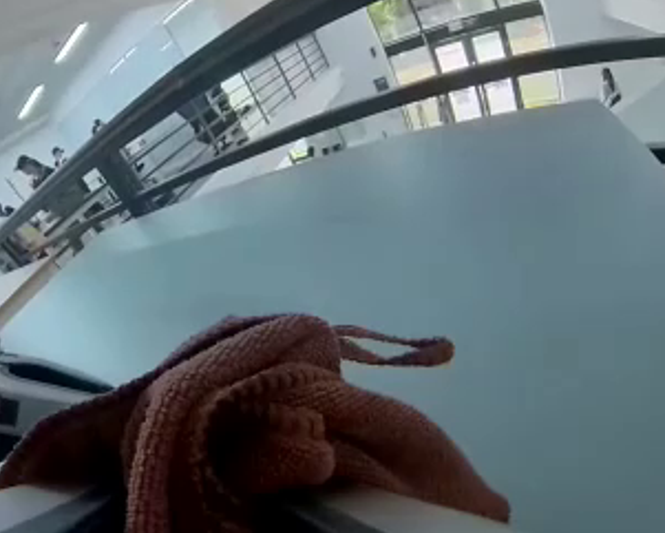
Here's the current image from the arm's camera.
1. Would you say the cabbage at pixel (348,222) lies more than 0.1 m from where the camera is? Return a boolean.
not in the image
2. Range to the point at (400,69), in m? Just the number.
6.6
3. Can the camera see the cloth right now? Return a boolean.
true
